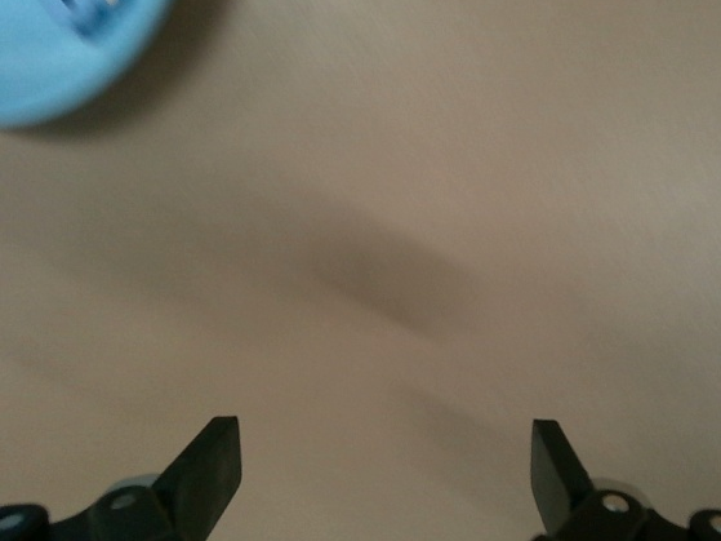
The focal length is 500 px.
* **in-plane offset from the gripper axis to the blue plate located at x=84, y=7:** 12.6 cm left, 16.1 cm up
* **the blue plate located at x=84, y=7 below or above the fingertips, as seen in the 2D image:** above
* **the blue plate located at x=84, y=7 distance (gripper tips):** 21.1 cm
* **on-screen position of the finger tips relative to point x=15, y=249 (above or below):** below
